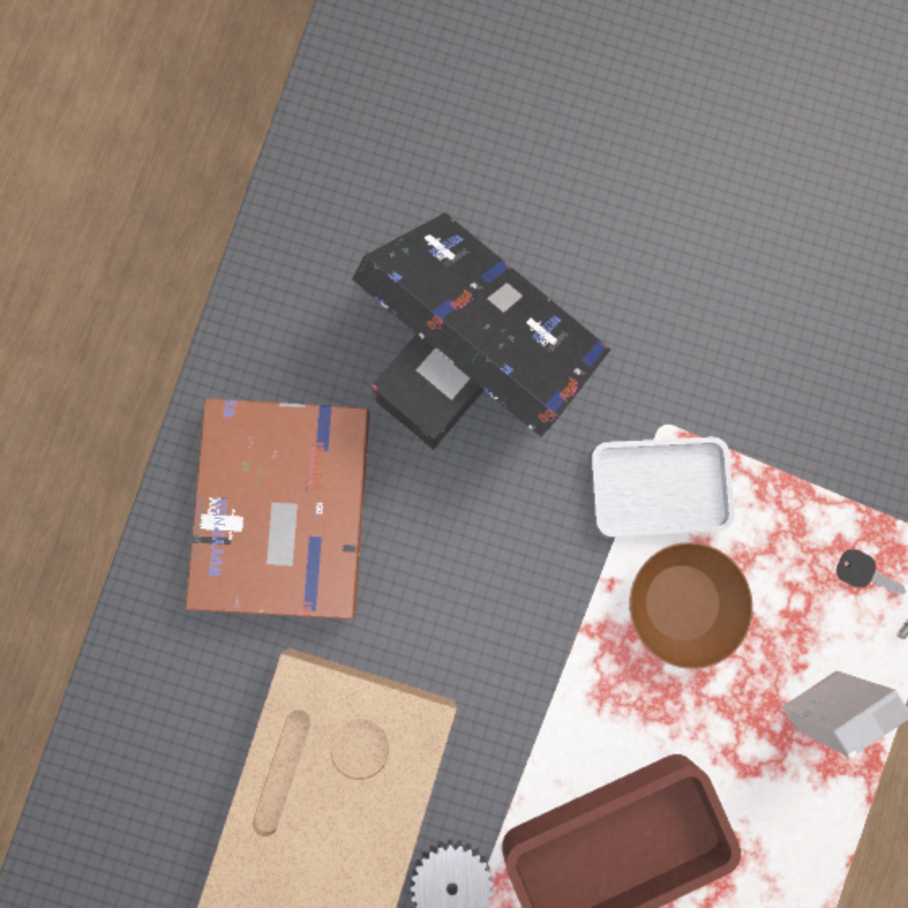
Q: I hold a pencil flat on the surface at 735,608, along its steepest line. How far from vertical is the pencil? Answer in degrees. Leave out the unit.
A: 42
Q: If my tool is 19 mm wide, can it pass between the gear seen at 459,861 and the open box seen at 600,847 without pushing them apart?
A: No.
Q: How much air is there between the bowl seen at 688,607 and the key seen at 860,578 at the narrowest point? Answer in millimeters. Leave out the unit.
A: 72
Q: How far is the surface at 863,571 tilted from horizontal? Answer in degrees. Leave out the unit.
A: 0
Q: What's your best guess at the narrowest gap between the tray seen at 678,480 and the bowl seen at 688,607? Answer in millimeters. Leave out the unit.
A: 11
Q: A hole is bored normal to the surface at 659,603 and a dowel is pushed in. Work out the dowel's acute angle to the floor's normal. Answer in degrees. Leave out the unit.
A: 0
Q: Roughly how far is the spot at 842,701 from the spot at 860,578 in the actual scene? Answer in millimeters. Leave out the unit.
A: 91
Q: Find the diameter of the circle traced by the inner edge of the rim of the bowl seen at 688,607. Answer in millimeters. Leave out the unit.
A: 78
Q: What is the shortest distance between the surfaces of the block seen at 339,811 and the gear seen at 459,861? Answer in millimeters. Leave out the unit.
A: 6
